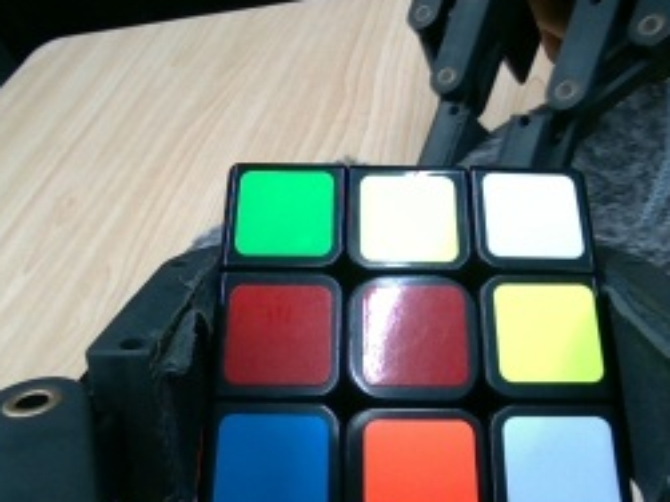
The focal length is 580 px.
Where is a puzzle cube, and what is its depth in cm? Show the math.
Location: (415, 356)
Edges: (217, 360), (615, 360)
Size in the image = 615 − 217 = 398 px
Actual size ≈ 5.7 cm
Distance = focal length × actual size / size in the image = 580 × 5.7 / 398 = 8.3 cm
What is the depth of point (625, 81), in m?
0.14
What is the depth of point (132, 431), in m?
0.07
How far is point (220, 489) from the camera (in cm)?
7.7
